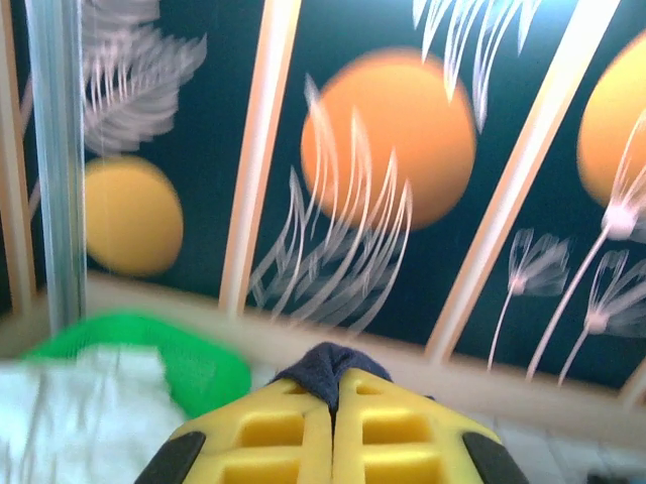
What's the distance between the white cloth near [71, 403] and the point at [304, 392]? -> 54.7 centimeters
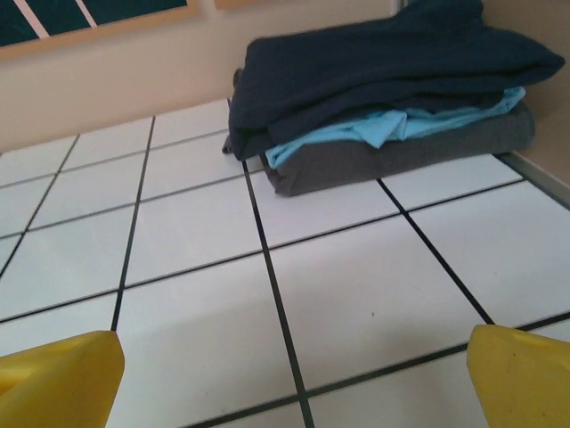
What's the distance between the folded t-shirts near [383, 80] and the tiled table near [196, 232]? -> 17.6 centimeters
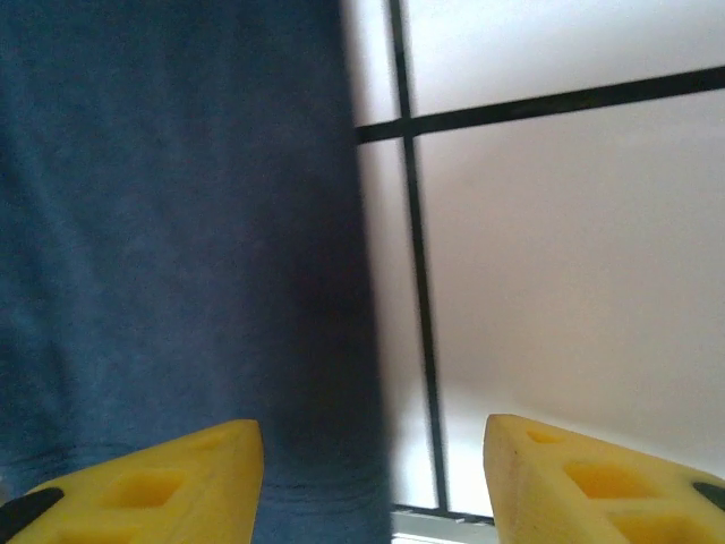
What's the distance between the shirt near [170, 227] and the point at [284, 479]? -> 7.9 centimeters
